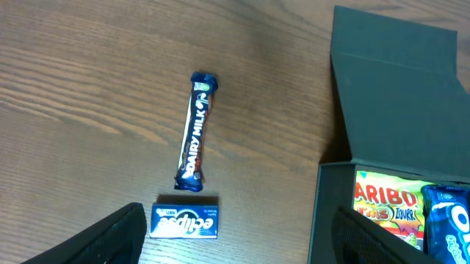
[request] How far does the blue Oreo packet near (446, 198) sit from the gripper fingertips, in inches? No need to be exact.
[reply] 13 in.
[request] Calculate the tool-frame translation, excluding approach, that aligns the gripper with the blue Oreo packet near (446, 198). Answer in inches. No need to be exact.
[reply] Right by 10 in, then down by 5 in.
